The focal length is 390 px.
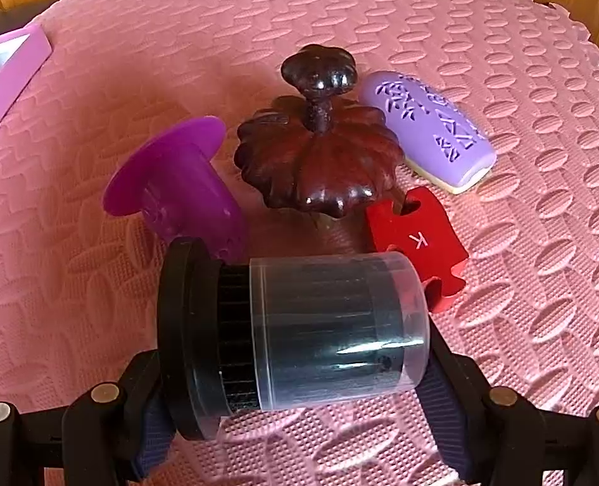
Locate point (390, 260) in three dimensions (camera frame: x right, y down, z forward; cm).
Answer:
(2.4, 0.5, 10.4)

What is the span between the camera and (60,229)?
0.165m

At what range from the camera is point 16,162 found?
19.1 cm

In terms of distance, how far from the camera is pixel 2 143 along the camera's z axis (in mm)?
202

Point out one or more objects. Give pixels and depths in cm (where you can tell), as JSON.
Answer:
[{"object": "clear cap", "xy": [293, 328]}, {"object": "lilac patterned case", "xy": [428, 130], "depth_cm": 15.2}, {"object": "dark red carved wooden lid", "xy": [317, 159], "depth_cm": 13.4}]

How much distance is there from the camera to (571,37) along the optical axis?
0.252 meters

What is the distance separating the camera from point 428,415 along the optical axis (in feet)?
0.300

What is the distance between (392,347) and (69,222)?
0.520 feet

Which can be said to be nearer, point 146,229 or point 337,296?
point 337,296

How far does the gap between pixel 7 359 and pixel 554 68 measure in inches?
14.88

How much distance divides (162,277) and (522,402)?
9.0 centimetres

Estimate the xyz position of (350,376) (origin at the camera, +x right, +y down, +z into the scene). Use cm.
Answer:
(1.2, 3.3, 9.2)

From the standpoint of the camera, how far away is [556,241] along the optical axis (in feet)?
0.497

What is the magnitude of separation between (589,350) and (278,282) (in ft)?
0.433

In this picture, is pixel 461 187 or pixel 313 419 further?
pixel 461 187

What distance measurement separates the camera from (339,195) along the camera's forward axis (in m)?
0.131

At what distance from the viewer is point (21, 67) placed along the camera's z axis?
222mm

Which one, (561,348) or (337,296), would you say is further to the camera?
(561,348)
